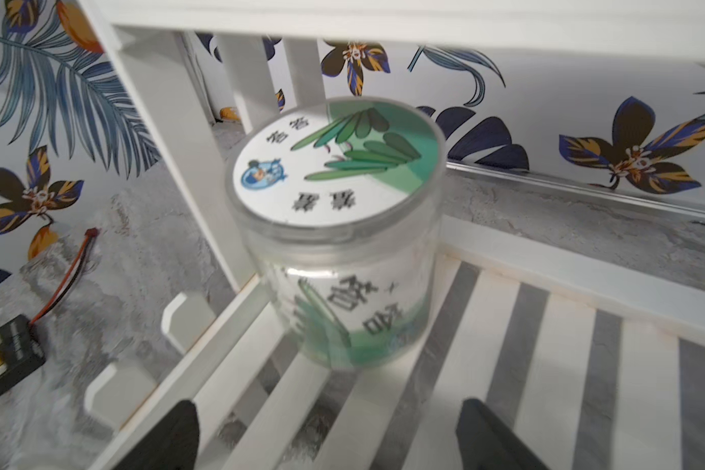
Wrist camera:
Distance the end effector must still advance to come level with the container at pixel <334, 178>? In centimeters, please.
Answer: Approx. 5.0 cm
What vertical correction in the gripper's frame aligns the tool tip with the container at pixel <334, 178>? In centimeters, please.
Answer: Up: 4.9 cm
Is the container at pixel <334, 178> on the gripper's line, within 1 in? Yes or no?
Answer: No
